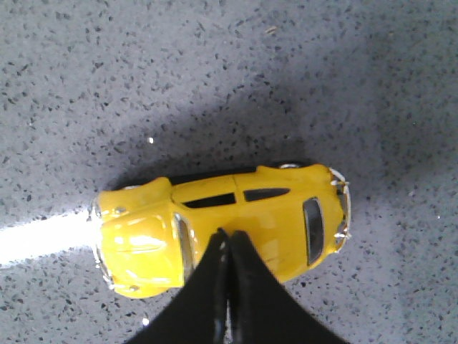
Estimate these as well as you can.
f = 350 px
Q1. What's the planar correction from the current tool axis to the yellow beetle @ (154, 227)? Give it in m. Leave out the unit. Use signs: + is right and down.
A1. -0.029, -0.004

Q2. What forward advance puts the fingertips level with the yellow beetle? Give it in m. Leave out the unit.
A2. 0.014

